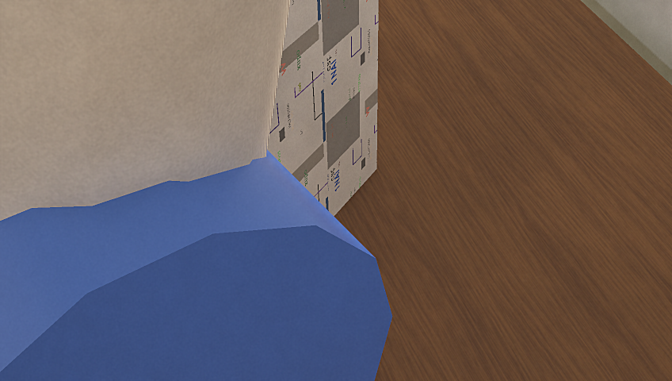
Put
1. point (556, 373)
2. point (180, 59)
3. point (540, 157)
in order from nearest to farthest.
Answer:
point (180, 59)
point (556, 373)
point (540, 157)

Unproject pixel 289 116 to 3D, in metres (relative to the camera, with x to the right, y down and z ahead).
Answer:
(-0.020, -0.033, 0.395)

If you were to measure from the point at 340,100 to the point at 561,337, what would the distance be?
0.151 meters

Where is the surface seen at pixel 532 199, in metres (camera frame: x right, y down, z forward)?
(0.105, 0.005, 0.481)

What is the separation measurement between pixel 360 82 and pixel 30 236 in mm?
301

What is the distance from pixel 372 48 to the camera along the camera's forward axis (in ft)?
1.445

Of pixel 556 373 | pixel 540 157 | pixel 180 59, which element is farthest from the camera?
pixel 540 157

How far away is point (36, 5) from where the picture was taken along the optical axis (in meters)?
0.138

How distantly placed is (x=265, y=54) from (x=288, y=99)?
0.221m

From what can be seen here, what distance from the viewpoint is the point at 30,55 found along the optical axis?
14.3cm

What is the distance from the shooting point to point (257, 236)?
0.531 feet

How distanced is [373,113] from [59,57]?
1.094 feet

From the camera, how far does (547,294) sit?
433mm

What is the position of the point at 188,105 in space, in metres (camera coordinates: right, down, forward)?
(-0.026, -0.015, 0.157)

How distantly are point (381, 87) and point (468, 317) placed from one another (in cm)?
18.5

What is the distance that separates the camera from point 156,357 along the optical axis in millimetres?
164

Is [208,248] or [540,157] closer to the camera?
[208,248]

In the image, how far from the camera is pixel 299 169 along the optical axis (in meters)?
0.421

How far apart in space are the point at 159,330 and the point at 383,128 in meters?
0.377

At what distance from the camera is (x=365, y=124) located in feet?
1.530

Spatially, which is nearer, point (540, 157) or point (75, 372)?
point (75, 372)

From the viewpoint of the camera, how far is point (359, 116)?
1.497 feet
